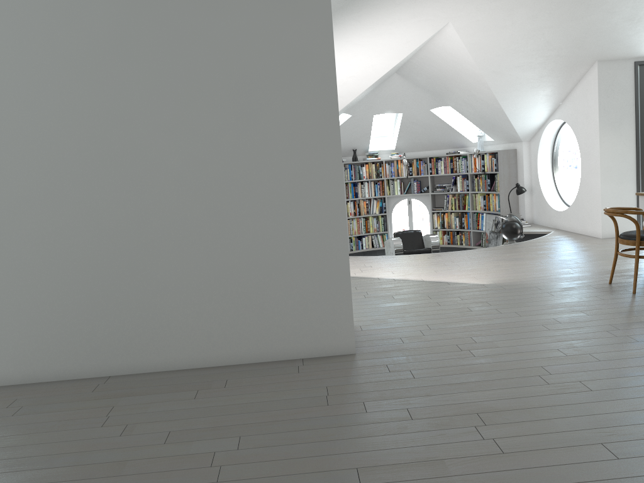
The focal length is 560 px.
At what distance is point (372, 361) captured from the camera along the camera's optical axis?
3646 millimetres

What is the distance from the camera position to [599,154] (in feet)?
25.4

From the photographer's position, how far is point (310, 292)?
3.76 metres

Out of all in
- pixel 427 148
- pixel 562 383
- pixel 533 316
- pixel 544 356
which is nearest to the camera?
pixel 562 383

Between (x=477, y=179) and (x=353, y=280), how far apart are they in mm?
5672

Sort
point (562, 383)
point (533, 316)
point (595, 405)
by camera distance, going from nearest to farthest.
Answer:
point (595, 405) < point (562, 383) < point (533, 316)

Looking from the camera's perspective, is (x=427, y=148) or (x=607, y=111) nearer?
(x=607, y=111)

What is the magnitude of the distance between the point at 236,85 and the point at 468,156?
325 inches

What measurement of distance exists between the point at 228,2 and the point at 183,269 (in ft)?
5.74

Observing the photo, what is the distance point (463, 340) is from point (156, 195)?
2.32 metres

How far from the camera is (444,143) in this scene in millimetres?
11620

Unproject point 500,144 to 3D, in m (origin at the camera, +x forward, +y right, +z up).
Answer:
(10.76, 3.44, 1.54)

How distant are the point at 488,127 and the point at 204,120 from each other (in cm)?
770

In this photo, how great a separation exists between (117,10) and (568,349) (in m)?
3.59

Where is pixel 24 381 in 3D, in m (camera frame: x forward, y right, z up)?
(3.71, -1.98, -1.04)

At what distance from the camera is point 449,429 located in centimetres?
265

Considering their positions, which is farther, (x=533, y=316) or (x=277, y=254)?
(x=533, y=316)

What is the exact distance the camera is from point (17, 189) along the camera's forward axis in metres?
3.59

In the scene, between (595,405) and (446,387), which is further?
(446,387)

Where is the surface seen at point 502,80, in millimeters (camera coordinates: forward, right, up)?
(7871, 2553, 2042)

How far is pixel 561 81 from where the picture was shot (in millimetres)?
8053

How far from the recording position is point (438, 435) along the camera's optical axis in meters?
2.60

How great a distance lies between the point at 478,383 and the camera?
3.15m
